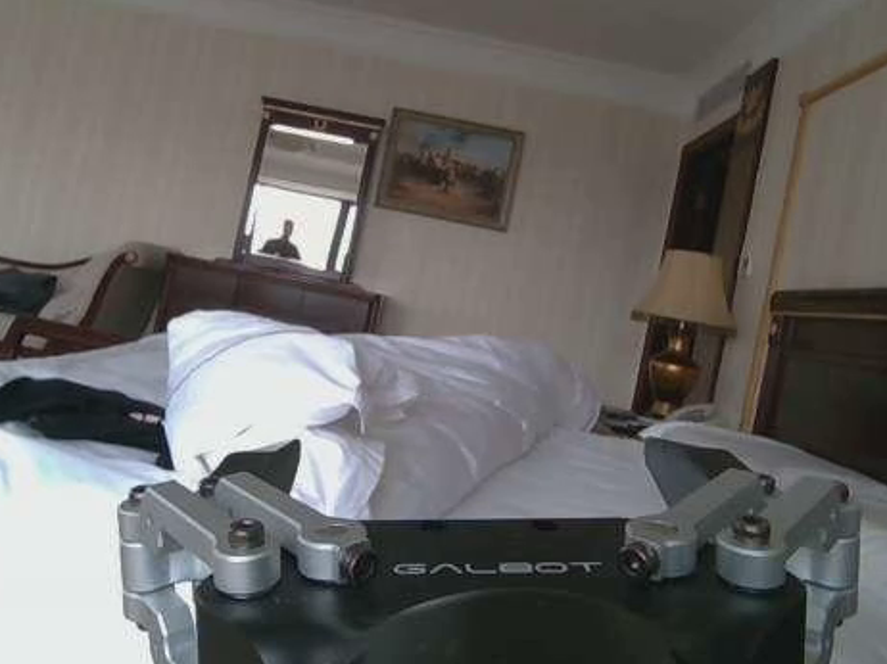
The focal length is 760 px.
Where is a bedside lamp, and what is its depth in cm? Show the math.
Pixel: (688, 290)
Endpoints: (670, 250), (694, 380)
Size in pixels = sqrt((694 - 670)^2 + (380 - 250)^2) = 132 px
Physical size: about 55.3 cm
Distance = focal length * physical size / size in pixels = 760 * 55.3 / 132 = 318.4 cm
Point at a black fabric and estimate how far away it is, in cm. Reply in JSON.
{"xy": [14, 290], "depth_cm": 394.0}
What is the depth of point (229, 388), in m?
0.967
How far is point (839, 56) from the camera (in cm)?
276.2
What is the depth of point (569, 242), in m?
4.508
